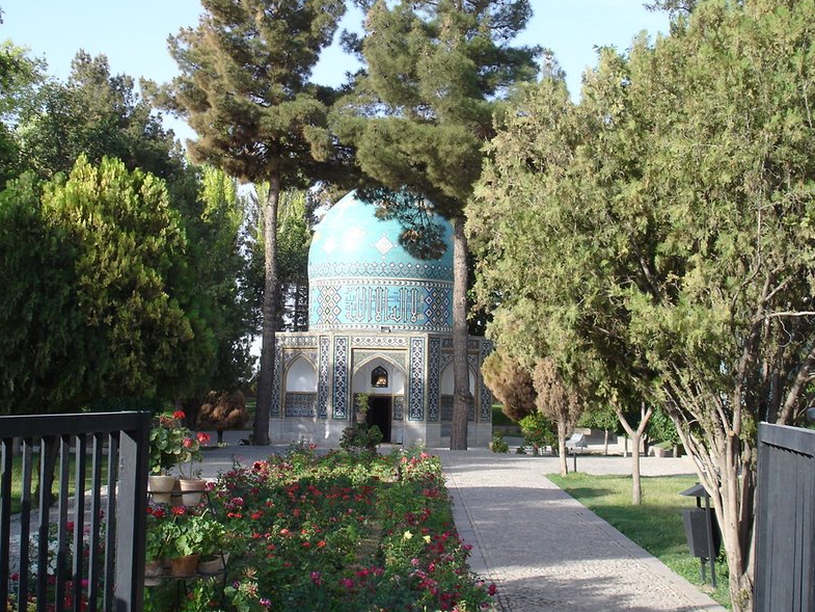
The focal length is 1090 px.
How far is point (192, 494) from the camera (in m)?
6.398
